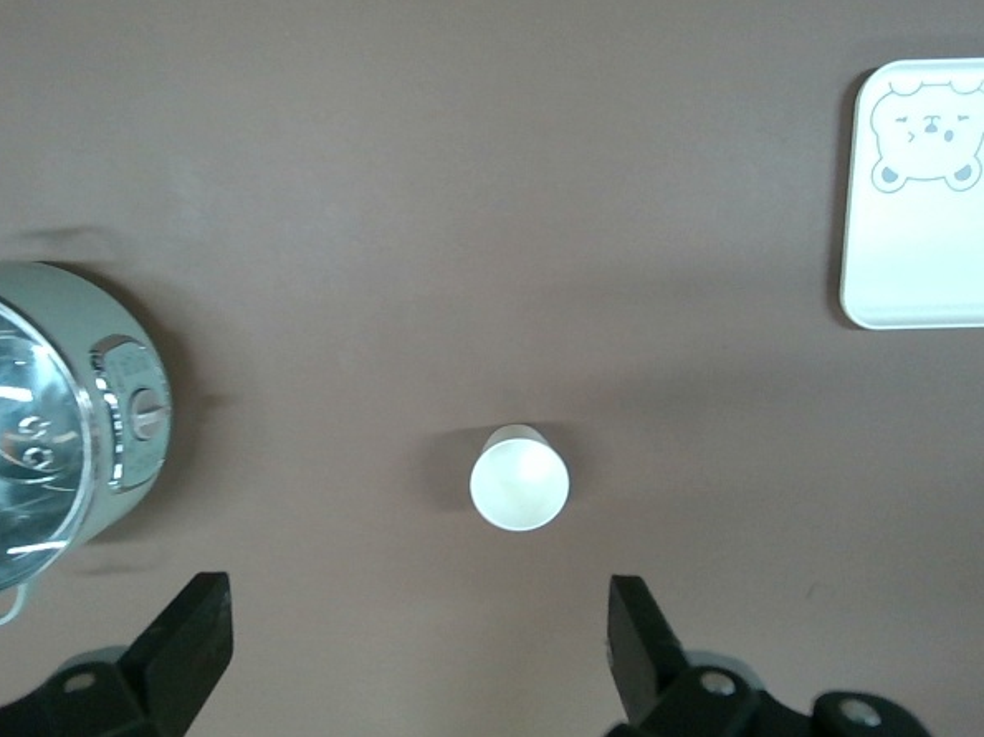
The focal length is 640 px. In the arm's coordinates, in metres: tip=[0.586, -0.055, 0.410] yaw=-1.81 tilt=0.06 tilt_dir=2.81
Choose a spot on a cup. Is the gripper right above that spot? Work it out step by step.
Cup: pixel (518, 480)
Spot straight below the gripper: (451, 370)
Gap right in the picture ≈ 0.054 m
Gap up in the picture ≈ -0.077 m
Picture right, in the arm's axes = (cos(yaw), sin(yaw)) = (cos(-1.81), sin(-1.81)) = (-0.237, -0.972)
Picture up, in the arm's axes = (-sin(yaw), cos(yaw)) = (0.972, -0.237)
Move = gap right × picture right + gap up × picture up = 0.054 × (-0.237, -0.972) + (-0.077) × (0.972, -0.237) = (-0.088, -0.034) m
Goal = tip + move = (0.586, -0.055) + (-0.088, -0.034) = (0.498, -0.089) m
Distance to move = √((-0.088)² + (-0.034)²) = 0.094 m
Lined up (within 0.02 m)? 0.094 ≥ 0.02, so no
